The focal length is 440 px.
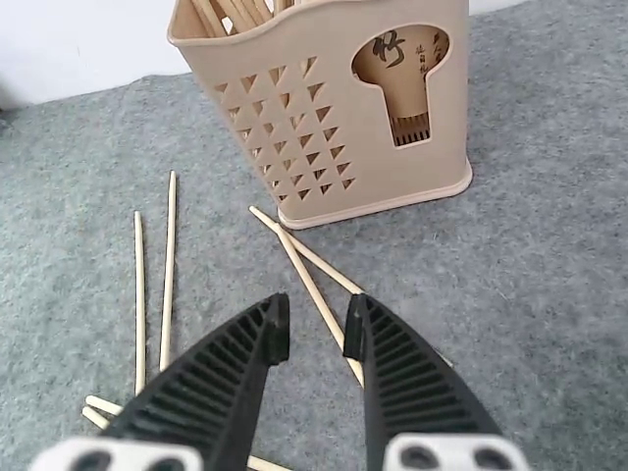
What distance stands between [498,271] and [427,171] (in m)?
0.077

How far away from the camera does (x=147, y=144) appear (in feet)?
1.455

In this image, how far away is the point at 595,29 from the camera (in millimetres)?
354

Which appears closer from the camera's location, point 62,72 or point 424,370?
point 424,370

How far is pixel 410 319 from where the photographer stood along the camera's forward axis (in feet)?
0.869

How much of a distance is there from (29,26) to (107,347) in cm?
37.2

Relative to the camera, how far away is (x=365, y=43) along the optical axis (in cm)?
21.2

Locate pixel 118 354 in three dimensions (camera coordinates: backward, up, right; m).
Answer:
(-0.310, -0.083, -0.143)

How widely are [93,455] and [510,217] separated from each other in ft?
0.878

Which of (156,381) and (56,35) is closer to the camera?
(156,381)

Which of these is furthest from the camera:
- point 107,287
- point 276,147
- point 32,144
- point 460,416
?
point 32,144

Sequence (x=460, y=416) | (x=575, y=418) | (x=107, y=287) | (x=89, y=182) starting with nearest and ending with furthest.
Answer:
(x=460, y=416) → (x=575, y=418) → (x=107, y=287) → (x=89, y=182)

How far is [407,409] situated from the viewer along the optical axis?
0.088 metres

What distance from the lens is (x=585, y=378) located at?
0.221 metres

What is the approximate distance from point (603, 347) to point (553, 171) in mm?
120

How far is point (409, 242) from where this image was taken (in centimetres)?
29.5

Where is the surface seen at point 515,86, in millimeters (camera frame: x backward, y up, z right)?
(-345, 116, 149)

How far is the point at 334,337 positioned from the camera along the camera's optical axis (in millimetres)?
272

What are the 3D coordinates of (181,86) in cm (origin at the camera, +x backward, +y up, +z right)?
(-48.8, 16.4, -15.6)

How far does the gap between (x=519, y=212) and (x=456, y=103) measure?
0.086 meters

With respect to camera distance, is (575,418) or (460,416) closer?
(460,416)

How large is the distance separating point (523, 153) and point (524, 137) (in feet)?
0.048

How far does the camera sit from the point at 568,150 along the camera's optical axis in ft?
0.978
